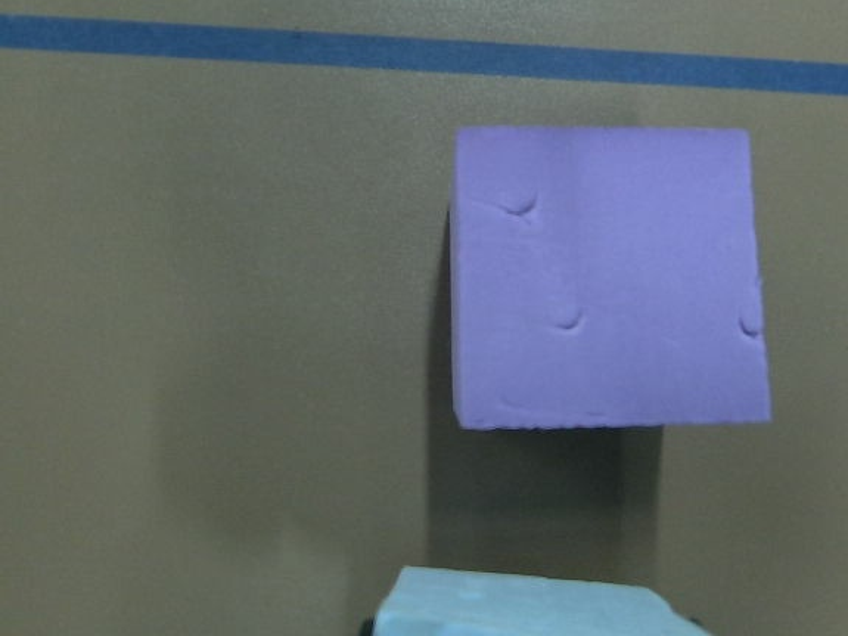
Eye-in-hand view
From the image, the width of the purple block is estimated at 6.2 centimetres.
